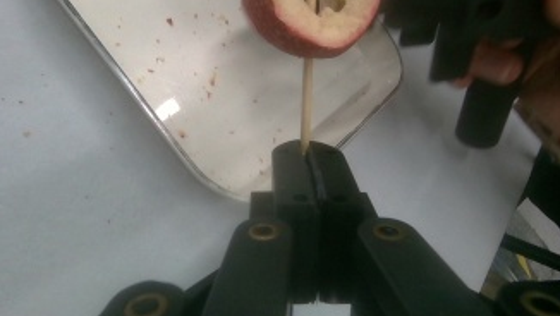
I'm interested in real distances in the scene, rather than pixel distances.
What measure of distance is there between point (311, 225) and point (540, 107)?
194 millimetres

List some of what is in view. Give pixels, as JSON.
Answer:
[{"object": "thin wooden skewer", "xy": [303, 107]}]

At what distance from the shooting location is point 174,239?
129 millimetres

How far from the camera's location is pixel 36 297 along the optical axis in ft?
0.339

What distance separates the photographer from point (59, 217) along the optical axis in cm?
11.3

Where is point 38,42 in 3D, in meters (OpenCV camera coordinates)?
(-0.085, -0.041, 0.127)

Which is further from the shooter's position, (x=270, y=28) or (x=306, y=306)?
(x=306, y=306)

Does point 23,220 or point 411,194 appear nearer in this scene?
point 23,220

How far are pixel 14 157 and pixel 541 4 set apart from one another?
0.591 ft

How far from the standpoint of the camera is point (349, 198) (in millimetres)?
83

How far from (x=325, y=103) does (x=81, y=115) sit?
0.112 m

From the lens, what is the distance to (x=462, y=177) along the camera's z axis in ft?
0.777

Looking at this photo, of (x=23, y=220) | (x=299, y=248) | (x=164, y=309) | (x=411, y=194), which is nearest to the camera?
(x=164, y=309)

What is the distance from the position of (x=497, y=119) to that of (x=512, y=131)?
108mm

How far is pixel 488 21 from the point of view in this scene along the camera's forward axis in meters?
0.128

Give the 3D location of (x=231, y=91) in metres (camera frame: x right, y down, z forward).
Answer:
(-0.021, -0.029, 0.160)

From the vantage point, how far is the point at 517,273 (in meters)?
1.352

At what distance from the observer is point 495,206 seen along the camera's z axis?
24.5 cm
